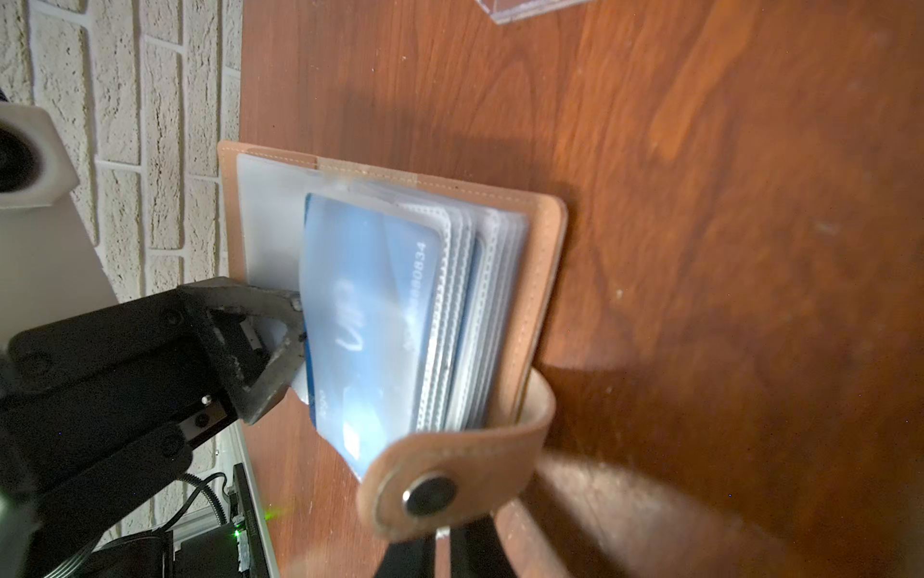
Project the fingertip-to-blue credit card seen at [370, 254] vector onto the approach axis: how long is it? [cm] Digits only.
2.2
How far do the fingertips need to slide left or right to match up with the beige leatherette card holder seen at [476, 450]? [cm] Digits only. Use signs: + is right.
0.6
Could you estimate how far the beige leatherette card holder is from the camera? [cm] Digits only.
6.6
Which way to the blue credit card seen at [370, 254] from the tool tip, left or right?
left
